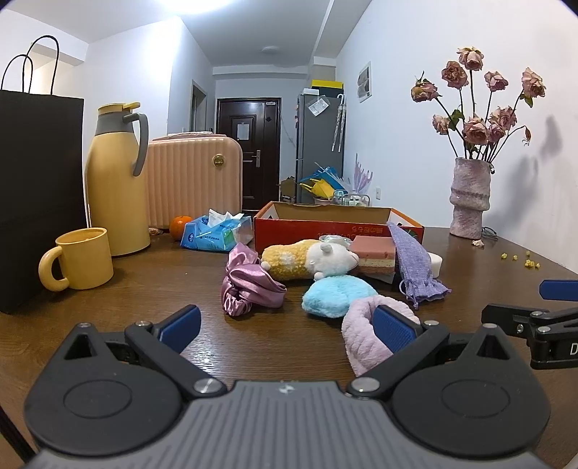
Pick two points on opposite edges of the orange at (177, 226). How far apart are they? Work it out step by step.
True size: about 5.6 cm
Opposite edges: (172, 237), (184, 215)
Size in pixels = sqrt((184 - 172)^2 + (237 - 215)^2) = 25 px
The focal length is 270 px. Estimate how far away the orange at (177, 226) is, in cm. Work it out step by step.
Depth = focal length * true size / size in pixels = 270 * 5.6 / 25 = 60.5 cm
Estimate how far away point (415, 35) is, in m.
1.134
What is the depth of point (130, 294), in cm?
33.1
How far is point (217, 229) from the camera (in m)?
0.523
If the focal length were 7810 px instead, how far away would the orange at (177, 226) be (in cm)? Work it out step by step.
Depth = focal length * true size / size in pixels = 7810 * 5.6 / 25 = 1749.4 cm
